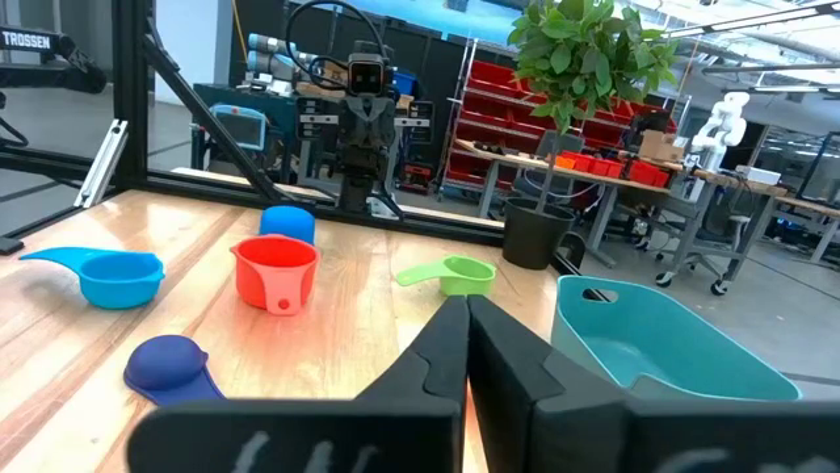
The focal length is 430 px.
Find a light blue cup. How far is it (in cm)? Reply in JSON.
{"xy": [124, 293], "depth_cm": 37.4}
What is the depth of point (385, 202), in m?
0.778
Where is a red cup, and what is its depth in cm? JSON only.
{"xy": [267, 250], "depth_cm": 46.5}
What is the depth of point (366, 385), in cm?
36.0
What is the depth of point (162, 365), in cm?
31.0
